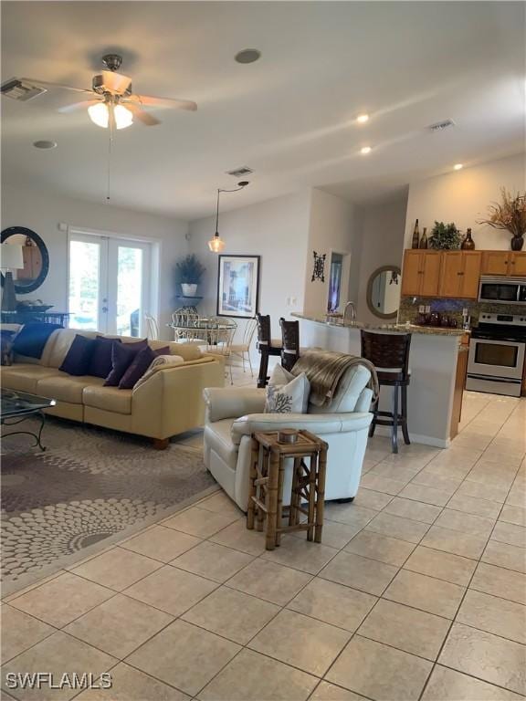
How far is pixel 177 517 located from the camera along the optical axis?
3.02 m

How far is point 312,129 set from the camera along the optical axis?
5.49 m

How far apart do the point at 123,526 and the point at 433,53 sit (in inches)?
168

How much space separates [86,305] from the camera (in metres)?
7.67

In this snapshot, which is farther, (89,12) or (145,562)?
(89,12)

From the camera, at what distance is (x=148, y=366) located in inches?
176

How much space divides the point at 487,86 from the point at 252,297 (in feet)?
15.2

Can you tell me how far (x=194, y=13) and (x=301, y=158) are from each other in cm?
341

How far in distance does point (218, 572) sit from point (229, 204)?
685 cm

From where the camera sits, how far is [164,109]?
4.60 m

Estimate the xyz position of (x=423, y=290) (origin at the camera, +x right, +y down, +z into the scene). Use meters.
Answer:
(2.52, -0.94, 8.02)

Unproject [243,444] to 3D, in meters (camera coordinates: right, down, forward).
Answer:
(-0.12, 0.55, 2.99)

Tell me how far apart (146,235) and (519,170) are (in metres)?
5.80

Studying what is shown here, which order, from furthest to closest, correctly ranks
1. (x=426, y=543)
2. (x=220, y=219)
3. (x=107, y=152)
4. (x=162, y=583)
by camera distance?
(x=220, y=219)
(x=107, y=152)
(x=426, y=543)
(x=162, y=583)

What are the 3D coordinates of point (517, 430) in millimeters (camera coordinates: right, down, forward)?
(2716, 853, 5453)

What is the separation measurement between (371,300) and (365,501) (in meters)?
6.97

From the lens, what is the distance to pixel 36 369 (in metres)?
5.18

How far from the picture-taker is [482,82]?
16.1 feet

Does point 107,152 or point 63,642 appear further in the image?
point 107,152

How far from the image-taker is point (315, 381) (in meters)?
3.34

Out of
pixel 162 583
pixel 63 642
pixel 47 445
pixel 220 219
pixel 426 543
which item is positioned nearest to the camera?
pixel 63 642

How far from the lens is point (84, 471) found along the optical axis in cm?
365

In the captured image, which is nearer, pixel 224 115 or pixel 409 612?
pixel 409 612
